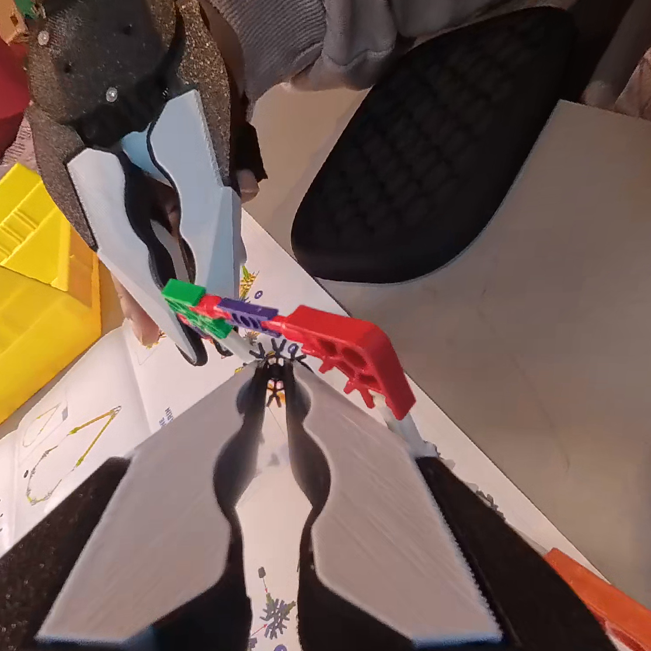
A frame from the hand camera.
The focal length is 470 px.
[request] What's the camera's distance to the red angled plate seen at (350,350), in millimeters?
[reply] 112 mm
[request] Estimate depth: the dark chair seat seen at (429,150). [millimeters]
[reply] 284 mm
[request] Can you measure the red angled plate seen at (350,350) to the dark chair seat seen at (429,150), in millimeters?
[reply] 202 mm
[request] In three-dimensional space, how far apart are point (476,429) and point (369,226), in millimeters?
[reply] 130 mm
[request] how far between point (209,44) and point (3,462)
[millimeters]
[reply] 370 mm
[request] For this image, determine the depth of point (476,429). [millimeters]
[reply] 191 mm
